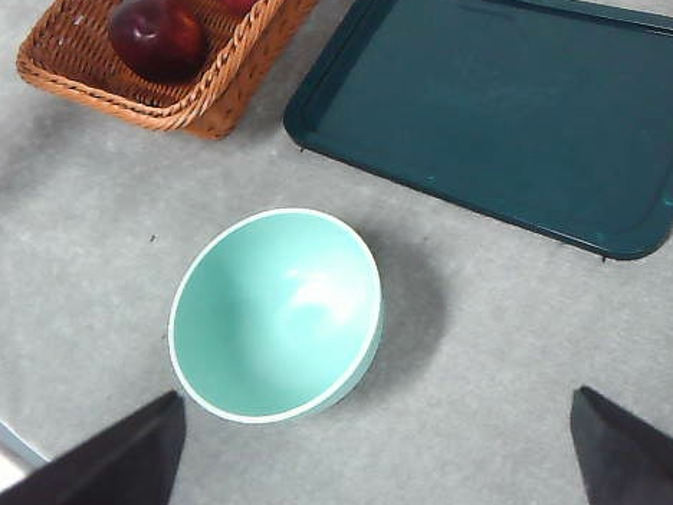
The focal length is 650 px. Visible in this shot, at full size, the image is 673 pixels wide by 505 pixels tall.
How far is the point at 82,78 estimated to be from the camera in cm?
53.4

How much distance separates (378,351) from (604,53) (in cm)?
23.5

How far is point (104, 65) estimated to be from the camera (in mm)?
544

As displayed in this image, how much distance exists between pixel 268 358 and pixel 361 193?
123 millimetres

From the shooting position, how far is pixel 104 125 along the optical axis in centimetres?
53.6

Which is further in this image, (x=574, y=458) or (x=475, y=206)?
(x=475, y=206)

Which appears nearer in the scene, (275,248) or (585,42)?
(275,248)

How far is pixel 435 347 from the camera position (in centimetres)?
36.4

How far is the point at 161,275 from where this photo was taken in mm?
452

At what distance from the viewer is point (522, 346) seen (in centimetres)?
34.7

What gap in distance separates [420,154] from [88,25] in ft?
0.99

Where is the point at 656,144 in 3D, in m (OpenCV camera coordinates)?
(0.184, -0.062, 0.364)

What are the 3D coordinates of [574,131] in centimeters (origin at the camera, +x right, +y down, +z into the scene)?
(14.4, -7.3, 38.6)

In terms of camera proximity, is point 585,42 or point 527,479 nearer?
point 527,479

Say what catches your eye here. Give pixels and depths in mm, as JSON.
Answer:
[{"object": "flat dark teal rectangular tray", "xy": [518, 107], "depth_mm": 407}, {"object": "round mint-green ceramic bowl", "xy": [276, 317], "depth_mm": 396}]

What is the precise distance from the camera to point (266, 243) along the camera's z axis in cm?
37.9

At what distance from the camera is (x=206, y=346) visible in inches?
14.40

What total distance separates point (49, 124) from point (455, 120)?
0.34 meters
